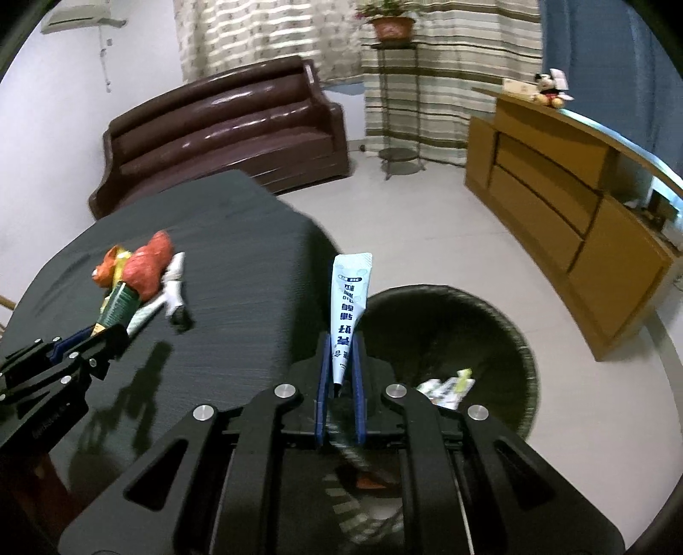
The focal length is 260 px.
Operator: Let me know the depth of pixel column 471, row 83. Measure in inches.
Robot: 48.5
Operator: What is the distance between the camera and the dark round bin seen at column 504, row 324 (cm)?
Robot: 27.0
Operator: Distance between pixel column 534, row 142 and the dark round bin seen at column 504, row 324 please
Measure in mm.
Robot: 927
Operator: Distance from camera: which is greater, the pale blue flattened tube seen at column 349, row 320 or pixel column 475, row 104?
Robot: pixel column 475, row 104
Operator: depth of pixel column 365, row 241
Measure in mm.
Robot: 1216
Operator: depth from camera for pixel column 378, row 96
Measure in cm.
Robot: 167.8
